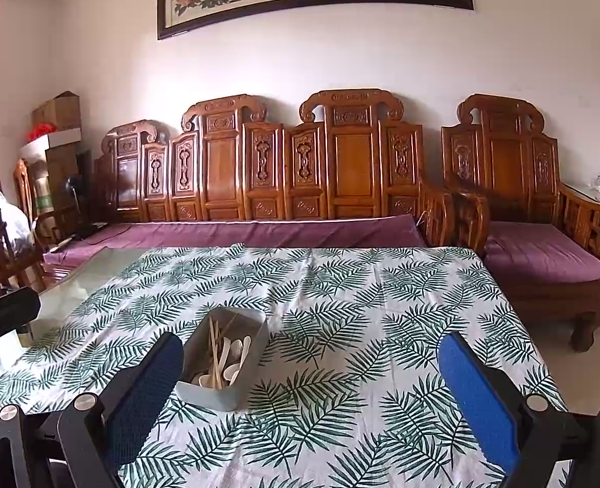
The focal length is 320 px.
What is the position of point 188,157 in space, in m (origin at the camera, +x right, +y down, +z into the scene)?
(-0.644, -0.498, 1.689)

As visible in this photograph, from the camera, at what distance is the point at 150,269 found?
917 millimetres

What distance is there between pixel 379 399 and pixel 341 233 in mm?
969

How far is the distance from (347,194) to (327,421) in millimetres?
1253

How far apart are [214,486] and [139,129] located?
1966 millimetres

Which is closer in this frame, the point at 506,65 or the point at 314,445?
the point at 314,445

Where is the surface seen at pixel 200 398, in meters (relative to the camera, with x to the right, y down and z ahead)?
(-0.154, 0.234, 0.423)

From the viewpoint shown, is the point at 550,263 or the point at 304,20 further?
the point at 304,20

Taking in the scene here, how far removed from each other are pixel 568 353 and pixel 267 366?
1332 mm

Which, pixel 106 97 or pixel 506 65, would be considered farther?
pixel 106 97

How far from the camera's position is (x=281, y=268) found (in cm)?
86.1

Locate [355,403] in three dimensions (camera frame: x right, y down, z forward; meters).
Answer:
(0.083, 0.239, 0.426)

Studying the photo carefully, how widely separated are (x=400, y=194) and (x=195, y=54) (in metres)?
1.394

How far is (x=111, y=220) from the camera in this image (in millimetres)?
1867

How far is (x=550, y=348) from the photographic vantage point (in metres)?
1.001

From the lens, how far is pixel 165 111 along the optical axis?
1678 millimetres

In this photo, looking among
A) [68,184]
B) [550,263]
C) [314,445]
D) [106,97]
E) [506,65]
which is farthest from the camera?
[106,97]

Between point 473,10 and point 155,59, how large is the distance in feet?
6.095

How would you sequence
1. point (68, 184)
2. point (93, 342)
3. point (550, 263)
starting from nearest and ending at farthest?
point (93, 342)
point (550, 263)
point (68, 184)

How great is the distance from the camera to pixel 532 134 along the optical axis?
4.074 ft

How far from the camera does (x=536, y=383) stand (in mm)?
379

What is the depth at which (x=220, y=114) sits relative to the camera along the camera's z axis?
1592mm

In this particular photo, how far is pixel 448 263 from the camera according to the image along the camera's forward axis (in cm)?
80.3
